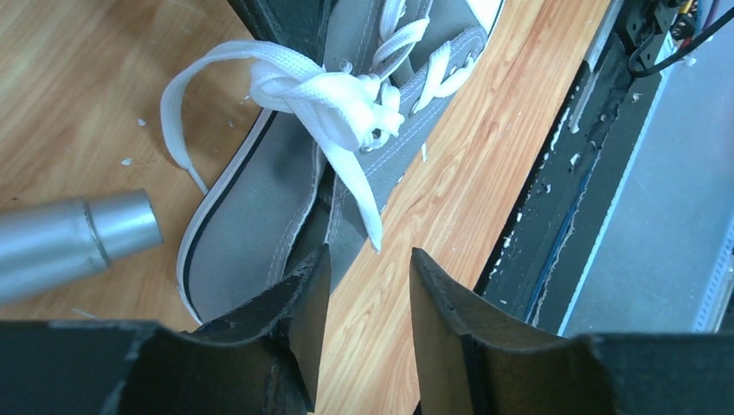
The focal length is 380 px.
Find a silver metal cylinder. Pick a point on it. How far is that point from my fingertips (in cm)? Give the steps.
Where the fingertips would meet: pixel (370, 255), depth ≈ 14.9 cm
Silver metal cylinder: pixel (78, 244), depth ≈ 13.4 cm
Ahead = object depth - fingertip depth = 13.4 - 14.9 = -1.5 cm
Right of the fingertips ≈ -10.6 cm
Down from the fingertips ≈ -0.5 cm
Straight-line distance = √(ahead² + right² + down²) = √((-1.5)² + (-10.6)² + (-0.5)²) = 10.7 cm
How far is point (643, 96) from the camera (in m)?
0.38
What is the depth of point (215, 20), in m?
0.17
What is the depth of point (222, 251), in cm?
14.9
